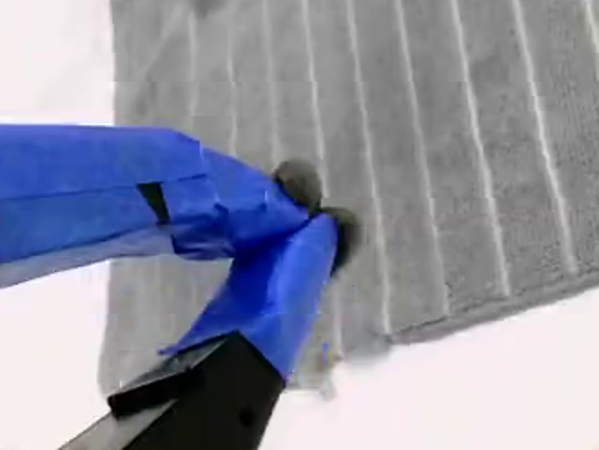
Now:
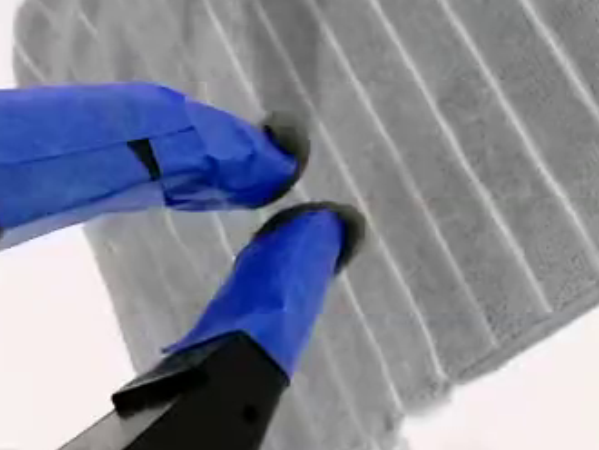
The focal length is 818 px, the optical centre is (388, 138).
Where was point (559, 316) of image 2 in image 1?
[516, 300]
